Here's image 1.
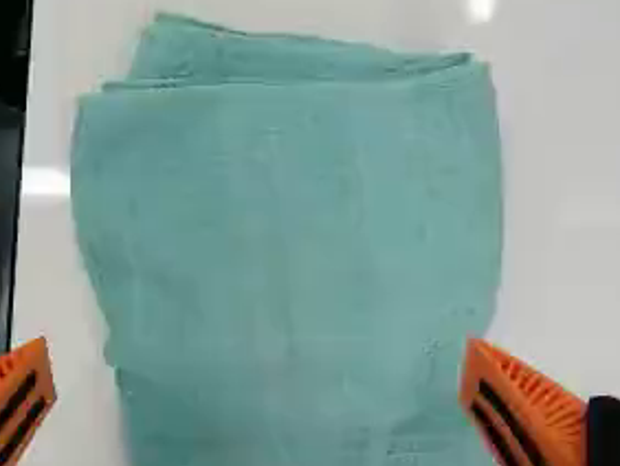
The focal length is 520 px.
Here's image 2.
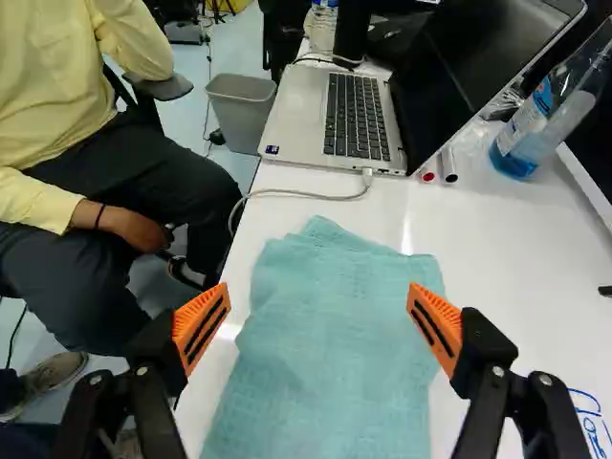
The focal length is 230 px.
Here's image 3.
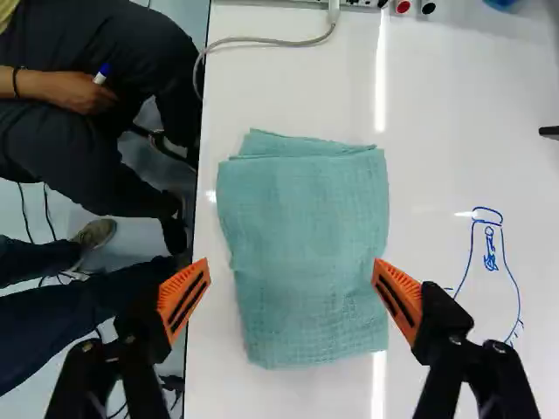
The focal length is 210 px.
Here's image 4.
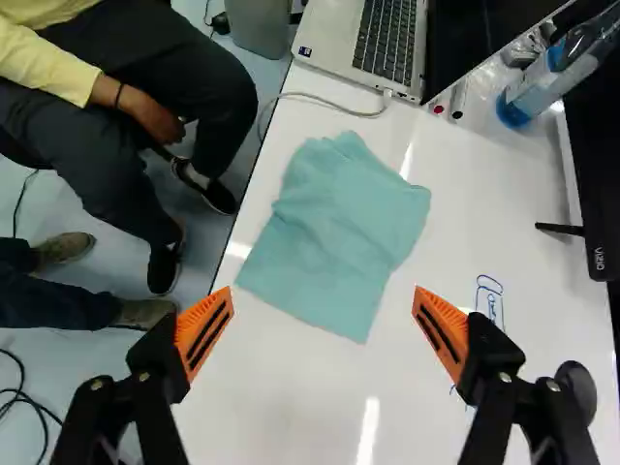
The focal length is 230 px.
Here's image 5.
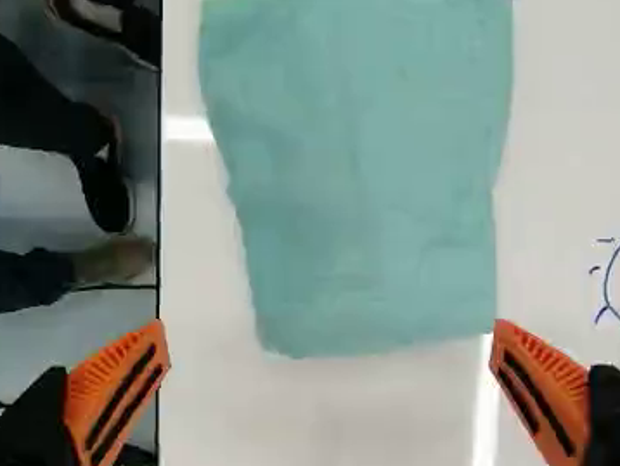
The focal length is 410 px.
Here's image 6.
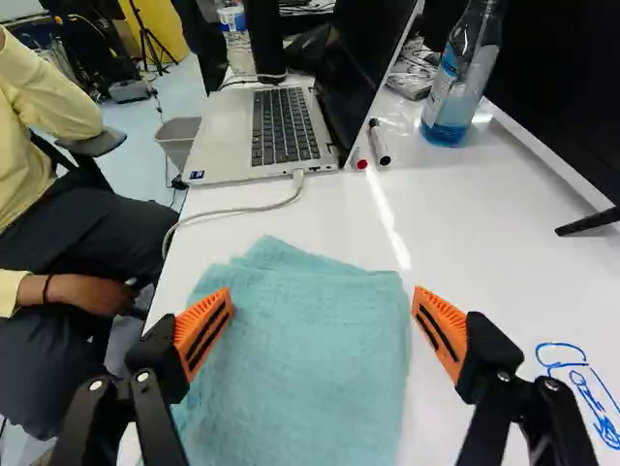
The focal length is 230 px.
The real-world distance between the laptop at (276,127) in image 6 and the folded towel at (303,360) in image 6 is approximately 15 inches.
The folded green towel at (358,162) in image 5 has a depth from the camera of 10 inches.
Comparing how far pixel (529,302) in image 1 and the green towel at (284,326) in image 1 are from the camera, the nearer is the green towel at (284,326) in image 1.
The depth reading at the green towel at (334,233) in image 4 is 11 inches.
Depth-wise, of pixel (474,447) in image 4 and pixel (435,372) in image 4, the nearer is pixel (474,447) in image 4.
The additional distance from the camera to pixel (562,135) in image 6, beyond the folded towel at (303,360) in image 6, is 4 inches.
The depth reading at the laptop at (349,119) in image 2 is 16 inches.
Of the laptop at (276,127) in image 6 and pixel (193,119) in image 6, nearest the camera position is the laptop at (276,127) in image 6.
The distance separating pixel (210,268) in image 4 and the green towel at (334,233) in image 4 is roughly 33 inches.
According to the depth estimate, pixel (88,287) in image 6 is 19 inches from the camera.
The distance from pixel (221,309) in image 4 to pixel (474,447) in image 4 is 6 inches.
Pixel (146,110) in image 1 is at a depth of 9 inches.
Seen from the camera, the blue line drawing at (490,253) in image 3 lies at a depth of 10 inches.
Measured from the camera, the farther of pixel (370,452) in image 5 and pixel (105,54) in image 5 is pixel (105,54) in image 5.
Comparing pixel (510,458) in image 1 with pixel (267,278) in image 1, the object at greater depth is pixel (267,278) in image 1.
